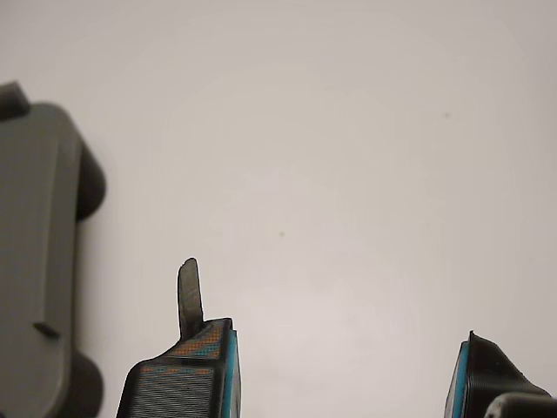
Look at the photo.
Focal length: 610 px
> Estimate the camera's range to the surface at (472, 108). Tell me briefly.
Close to 33.6 cm.
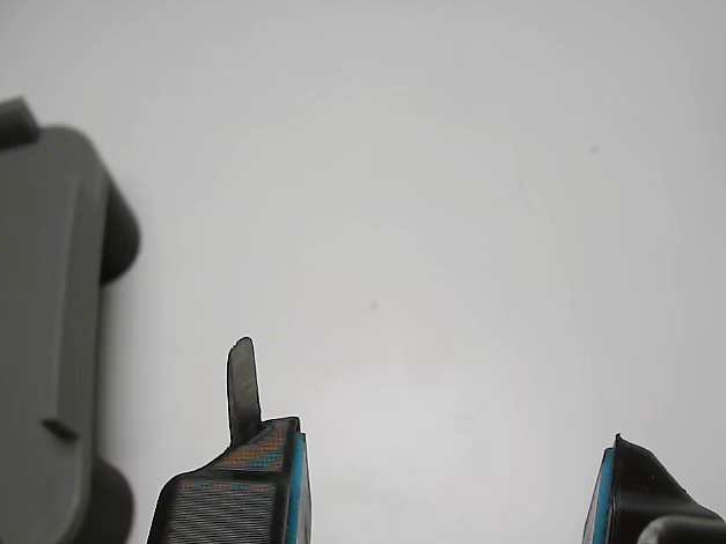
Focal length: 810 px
> Estimate the camera's range to the surface at (310, 29). Tell me briefly.
Close to 38.1 cm.
